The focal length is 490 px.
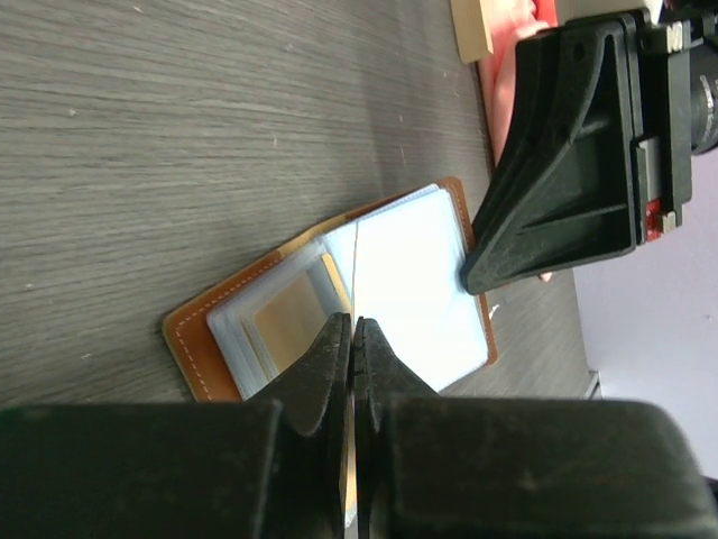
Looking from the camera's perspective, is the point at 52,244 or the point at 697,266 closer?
the point at 52,244

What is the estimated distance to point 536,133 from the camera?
22.4 centimetres

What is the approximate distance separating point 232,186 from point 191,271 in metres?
0.037

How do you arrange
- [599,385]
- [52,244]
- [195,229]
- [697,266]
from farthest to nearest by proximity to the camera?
1. [599,385]
2. [697,266]
3. [195,229]
4. [52,244]

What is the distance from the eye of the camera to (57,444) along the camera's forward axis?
0.107 feet

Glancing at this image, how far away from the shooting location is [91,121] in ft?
0.458

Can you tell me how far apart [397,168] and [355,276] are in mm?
104

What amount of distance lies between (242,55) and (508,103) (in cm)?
26.3

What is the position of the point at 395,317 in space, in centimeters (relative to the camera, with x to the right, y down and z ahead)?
(1.6, 2.0, 20.8)

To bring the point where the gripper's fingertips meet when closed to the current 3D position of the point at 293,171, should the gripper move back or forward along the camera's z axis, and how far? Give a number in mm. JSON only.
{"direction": "forward", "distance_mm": 57}

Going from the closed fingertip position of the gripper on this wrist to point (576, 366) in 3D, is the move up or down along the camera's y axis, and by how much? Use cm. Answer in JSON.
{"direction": "down", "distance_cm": 9.4}

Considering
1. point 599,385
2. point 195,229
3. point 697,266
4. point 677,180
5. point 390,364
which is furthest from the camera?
point 599,385

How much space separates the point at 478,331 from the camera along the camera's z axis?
0.240m

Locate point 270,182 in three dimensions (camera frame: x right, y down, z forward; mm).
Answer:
(-35, -35, 195)

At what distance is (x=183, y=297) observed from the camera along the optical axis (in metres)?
0.157

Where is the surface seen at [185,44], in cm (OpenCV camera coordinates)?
(-6.1, -7.9, 16.9)

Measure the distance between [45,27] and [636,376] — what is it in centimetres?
67.6

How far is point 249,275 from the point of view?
0.175 meters

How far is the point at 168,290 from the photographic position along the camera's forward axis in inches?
6.03

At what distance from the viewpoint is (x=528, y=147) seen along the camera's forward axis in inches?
8.85

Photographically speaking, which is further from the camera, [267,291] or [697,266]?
[697,266]

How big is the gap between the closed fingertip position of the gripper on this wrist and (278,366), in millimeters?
33

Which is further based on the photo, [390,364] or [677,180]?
[677,180]

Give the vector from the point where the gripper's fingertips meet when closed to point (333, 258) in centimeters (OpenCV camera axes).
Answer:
(-0.8, -2.3, 4.4)

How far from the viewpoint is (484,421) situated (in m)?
0.034

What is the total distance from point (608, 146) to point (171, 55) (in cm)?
17.8

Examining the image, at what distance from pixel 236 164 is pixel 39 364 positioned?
0.094 metres
